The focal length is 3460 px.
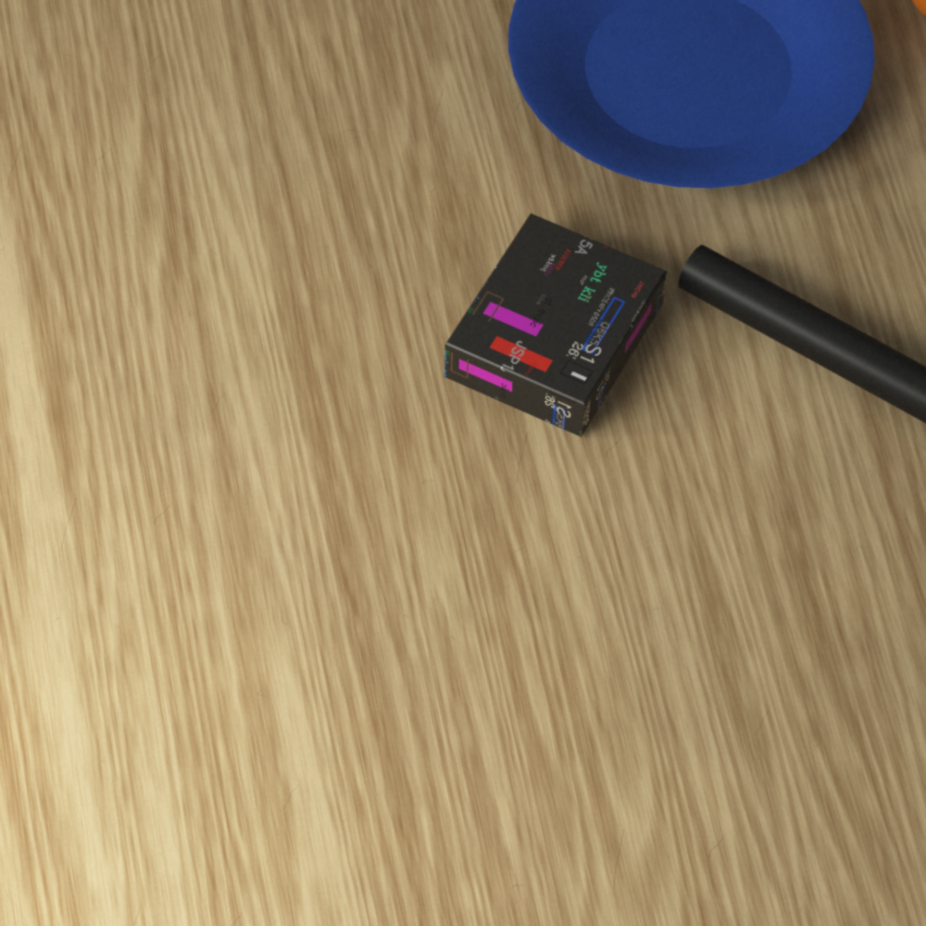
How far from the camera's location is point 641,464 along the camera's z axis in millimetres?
1694

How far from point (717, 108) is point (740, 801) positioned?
409 millimetres

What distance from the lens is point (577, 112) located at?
1.80 metres

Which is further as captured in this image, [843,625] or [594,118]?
[594,118]

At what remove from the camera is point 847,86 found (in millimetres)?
1807

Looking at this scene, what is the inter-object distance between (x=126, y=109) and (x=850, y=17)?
385 millimetres

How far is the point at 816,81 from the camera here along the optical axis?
181.9 centimetres

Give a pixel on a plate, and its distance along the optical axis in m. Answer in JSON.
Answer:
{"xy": [694, 82], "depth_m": 1.824}

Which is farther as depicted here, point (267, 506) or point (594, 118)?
point (594, 118)

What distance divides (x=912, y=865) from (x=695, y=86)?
46.3 centimetres

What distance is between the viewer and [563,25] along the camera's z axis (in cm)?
183.6

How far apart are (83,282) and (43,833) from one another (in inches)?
12.31

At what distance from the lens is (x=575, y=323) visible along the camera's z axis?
1.70 metres

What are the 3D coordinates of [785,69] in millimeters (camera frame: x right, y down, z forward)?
(171, -208, 1831)

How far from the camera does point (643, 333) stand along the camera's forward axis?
1.73 metres

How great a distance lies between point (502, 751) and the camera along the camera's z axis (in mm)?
1603

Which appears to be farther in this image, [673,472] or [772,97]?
[772,97]

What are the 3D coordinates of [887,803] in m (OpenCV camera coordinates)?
(0.196, 0.157, 1.592)
